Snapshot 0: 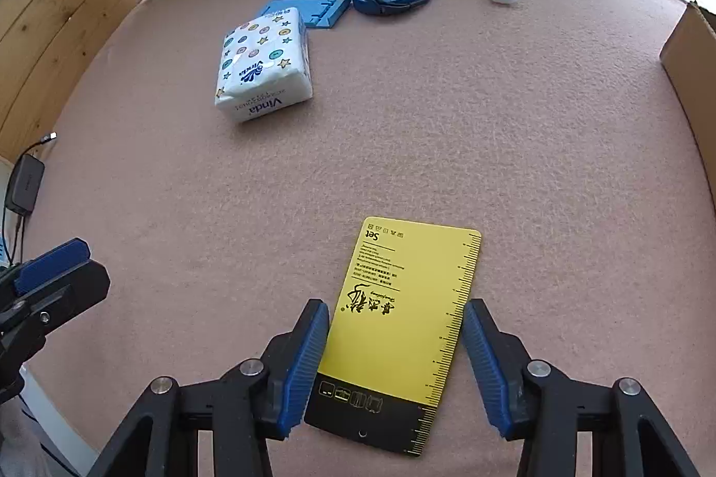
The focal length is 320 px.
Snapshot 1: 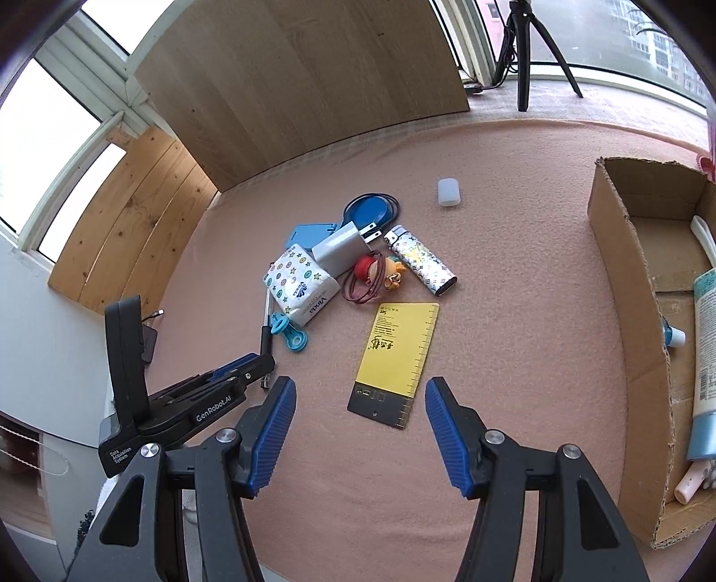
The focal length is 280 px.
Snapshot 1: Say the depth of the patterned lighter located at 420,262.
Roughly 0.220 m
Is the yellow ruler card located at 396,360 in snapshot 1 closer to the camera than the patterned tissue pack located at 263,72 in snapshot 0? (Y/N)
N
